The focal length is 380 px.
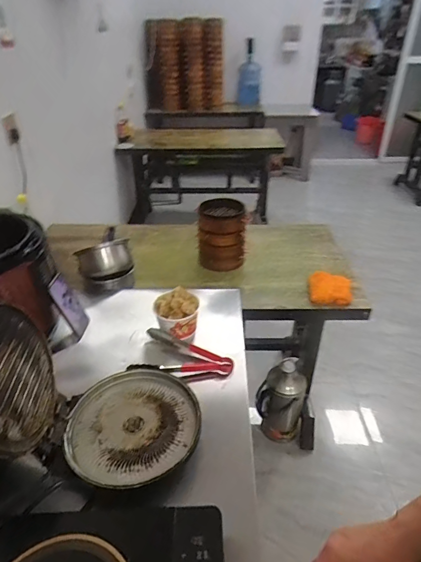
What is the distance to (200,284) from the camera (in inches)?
52.26

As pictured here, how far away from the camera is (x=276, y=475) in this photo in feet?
4.87

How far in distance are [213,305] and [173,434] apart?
463mm

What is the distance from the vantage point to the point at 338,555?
17.23 inches

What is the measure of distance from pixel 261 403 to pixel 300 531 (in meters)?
0.45

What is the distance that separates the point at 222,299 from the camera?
111.7cm

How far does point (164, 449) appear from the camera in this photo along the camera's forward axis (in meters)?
0.68

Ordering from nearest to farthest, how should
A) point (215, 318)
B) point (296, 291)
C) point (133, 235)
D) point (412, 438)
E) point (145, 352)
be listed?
1. point (145, 352)
2. point (215, 318)
3. point (296, 291)
4. point (133, 235)
5. point (412, 438)

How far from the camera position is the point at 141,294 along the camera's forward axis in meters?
1.18

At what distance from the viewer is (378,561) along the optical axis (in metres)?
0.42

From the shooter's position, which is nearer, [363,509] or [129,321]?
[129,321]

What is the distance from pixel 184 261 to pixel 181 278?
0.530ft

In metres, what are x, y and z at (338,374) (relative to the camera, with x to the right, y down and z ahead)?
(0.657, 0.478, 1.951)

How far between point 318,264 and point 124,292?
73.7cm

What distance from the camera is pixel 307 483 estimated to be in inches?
57.54

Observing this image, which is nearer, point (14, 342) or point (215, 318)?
point (14, 342)

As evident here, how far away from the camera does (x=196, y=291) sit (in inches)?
44.92

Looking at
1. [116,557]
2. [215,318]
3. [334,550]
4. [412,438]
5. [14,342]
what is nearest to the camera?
[334,550]

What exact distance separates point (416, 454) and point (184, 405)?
52.43 inches

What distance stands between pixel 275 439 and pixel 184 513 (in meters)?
1.14

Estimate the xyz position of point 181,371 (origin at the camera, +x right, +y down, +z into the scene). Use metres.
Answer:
(-0.066, 0.205, 0.865)

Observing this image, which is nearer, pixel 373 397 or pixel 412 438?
pixel 412 438

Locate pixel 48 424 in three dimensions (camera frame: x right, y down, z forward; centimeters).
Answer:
(-28.9, 25.5, 68.1)
